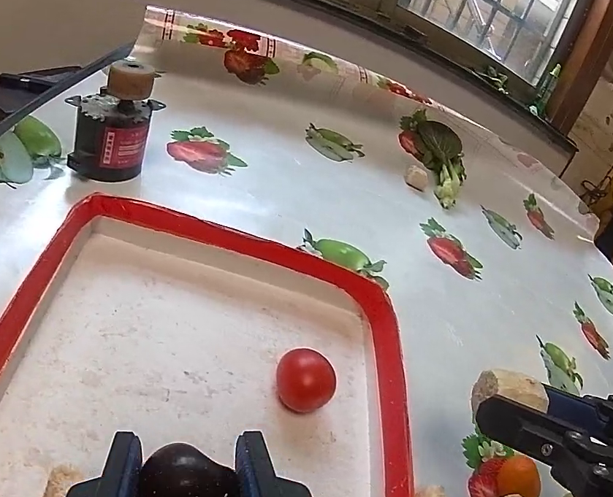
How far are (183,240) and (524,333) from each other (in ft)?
1.12

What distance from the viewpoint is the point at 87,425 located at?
0.17 meters

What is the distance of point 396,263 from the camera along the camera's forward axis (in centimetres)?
39.1

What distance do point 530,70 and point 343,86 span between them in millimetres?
1217

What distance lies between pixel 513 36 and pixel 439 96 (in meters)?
0.48

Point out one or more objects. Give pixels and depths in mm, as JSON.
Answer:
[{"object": "red-rimmed white tray", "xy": [389, 361], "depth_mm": 261}, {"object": "red tomato", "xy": [306, 379], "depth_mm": 217}]

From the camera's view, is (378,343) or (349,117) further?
(349,117)

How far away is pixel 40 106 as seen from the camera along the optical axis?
325mm

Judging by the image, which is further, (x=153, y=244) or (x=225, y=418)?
(x=153, y=244)

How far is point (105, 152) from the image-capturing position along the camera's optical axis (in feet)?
1.00

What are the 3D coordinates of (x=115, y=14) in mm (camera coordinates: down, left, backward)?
(-746, 519, -1159)

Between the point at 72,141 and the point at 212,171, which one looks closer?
the point at 72,141

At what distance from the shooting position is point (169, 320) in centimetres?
23.9

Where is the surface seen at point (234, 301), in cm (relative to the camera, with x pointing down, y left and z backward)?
(3.2, 4.4, -27.1)

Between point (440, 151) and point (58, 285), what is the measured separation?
0.56 metres

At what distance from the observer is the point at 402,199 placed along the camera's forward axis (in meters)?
0.51

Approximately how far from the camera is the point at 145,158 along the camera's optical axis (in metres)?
0.37

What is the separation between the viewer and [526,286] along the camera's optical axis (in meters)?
0.50
